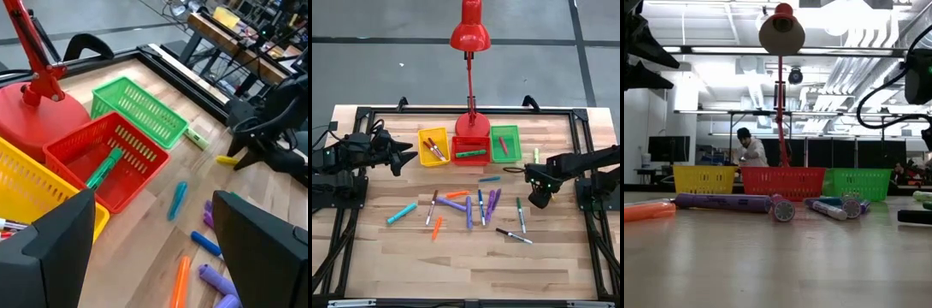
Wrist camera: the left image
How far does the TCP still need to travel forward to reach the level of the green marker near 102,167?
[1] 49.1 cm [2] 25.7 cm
2
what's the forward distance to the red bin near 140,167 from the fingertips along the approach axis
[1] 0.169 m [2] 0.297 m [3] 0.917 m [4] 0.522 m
2
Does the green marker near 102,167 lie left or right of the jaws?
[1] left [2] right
1
